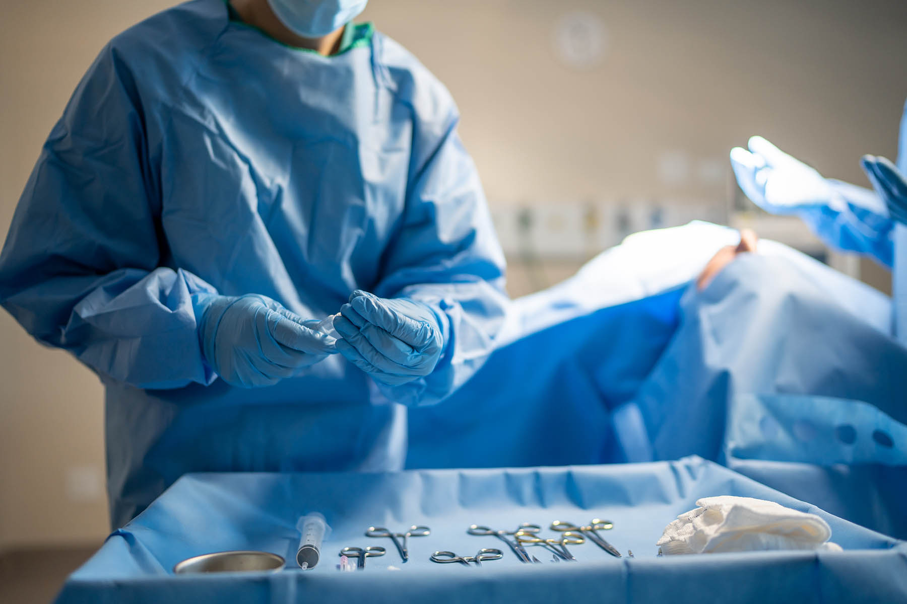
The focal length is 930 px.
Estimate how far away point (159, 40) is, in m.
1.284
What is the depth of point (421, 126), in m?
1.408
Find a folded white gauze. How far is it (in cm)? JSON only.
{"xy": [743, 528], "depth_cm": 89.9}
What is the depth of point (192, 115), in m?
1.254
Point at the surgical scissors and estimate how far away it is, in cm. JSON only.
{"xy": [467, 558], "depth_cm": 100.3}
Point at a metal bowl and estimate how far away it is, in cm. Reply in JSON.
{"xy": [231, 562], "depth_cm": 97.8}
